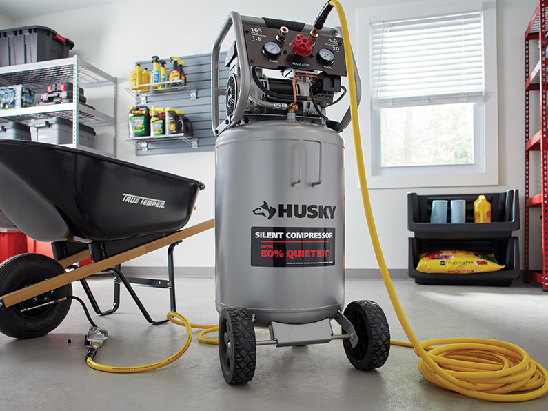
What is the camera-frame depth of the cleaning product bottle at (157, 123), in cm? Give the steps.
Edge pixels: (157, 107), (157, 135)
Physical span across the view ≈ 26.7 cm
Span in pixels = 135 − 107 = 28 px
Focal length ≈ 400 px
Distance from the camera = focal length × physical span / span in pixels = 400 × 26.7 / 28 = 381.4 cm
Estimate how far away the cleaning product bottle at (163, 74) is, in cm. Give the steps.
Edge pixels: (163, 59), (163, 89)
Physical span across the view ≈ 28.6 cm
Span in pixels = 89 − 59 = 30 px
Distance from the camera = focal length × physical span / span in pixels = 400 × 28.6 / 30 = 381.3 cm
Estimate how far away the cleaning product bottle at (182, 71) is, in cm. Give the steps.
Edge pixels: (179, 57), (185, 84)
Physical span across the view ≈ 27.2 cm
Span in pixels = √((185 − 179)² + (84 − 57)²) = 28 px
Distance from the camera = focal length × physical span / span in pixels = 400 × 27.2 / 28 = 388.6 cm
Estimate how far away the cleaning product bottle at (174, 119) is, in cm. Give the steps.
Edge pixels: (171, 107), (172, 134)
Physical span across the view ≈ 25.5 cm
Span in pixels = √((172 − 171)² + (134 − 107)²) = 27 px
Distance from the camera = focal length × physical span / span in pixels = 400 × 25.5 / 27 = 377.8 cm
